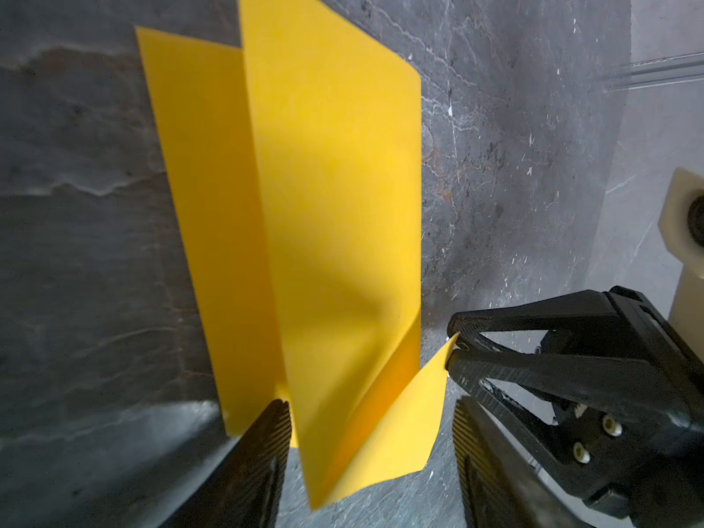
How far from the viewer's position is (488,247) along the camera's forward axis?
0.206 metres

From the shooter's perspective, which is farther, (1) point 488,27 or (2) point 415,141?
(1) point 488,27

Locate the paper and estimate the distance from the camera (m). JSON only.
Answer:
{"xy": [330, 205], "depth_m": 0.098}

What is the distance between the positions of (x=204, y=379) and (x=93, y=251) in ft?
0.136

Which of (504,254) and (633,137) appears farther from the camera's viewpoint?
(633,137)

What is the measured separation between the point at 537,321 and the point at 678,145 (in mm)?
734

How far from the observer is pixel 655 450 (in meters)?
0.106

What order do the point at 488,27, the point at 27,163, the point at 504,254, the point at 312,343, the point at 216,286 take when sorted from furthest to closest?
the point at 504,254
the point at 488,27
the point at 312,343
the point at 216,286
the point at 27,163

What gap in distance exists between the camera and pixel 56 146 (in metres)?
0.059

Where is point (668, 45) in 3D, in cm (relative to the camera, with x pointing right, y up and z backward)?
(60.4, 38.8, -50.1)

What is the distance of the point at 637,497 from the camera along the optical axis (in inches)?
4.74

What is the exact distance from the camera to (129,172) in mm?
66

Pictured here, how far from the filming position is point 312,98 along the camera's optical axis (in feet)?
0.280

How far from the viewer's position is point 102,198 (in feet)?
0.212

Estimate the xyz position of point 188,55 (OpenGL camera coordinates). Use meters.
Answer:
(-0.037, 0.044, -0.068)

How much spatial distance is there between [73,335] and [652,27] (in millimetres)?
835

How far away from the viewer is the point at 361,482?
0.485 feet

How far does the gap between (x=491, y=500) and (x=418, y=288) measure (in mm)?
90
